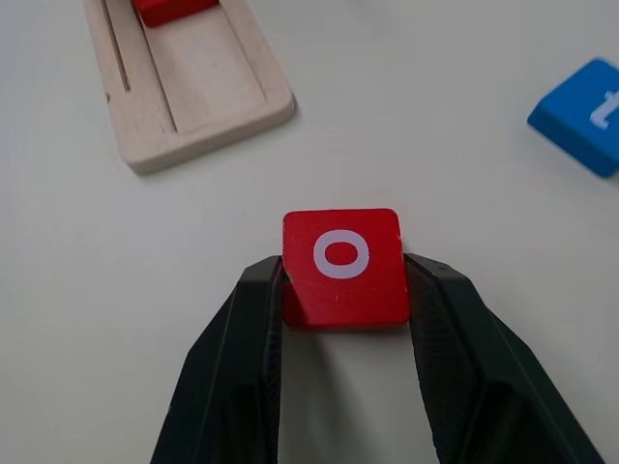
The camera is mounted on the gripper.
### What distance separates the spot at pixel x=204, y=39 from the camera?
Roughly 0.148 m

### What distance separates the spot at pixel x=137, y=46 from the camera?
Roughly 0.145 m

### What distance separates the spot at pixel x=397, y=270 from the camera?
Roughly 0.094 m

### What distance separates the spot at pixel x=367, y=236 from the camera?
Roughly 0.098 m

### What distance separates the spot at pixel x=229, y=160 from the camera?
Roughly 0.131 m

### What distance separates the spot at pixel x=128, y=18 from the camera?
Roughly 0.151 m

